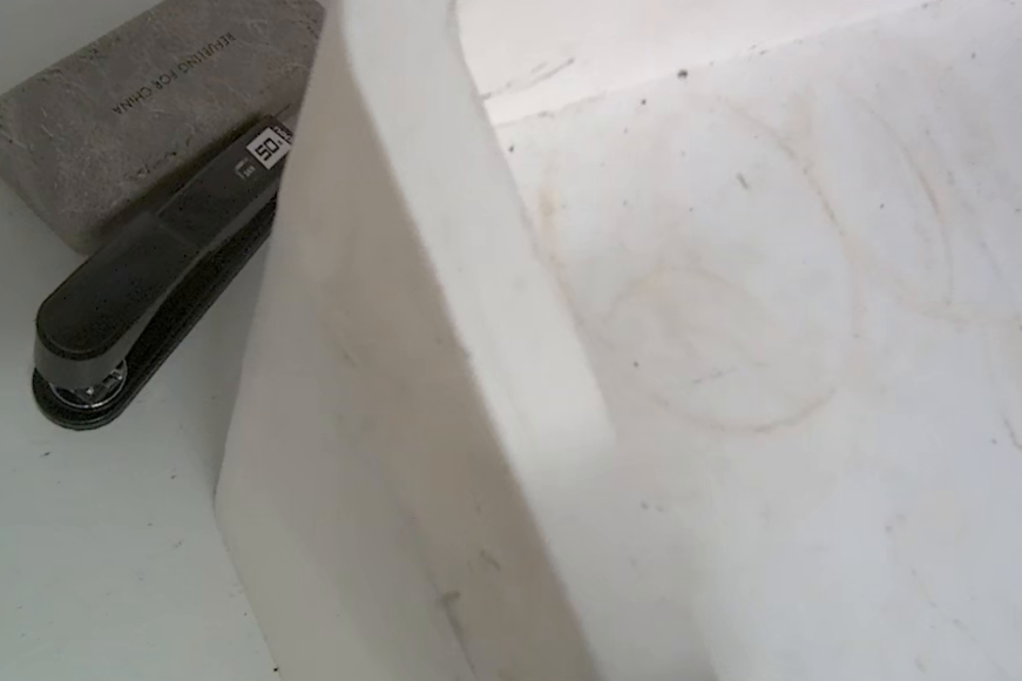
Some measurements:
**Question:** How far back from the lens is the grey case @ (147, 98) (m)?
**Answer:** 0.342 m

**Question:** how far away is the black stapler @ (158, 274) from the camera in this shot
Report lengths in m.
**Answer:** 0.299 m

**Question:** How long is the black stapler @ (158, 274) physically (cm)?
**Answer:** 15.1 cm

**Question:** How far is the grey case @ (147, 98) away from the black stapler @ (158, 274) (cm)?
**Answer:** 9.0 cm

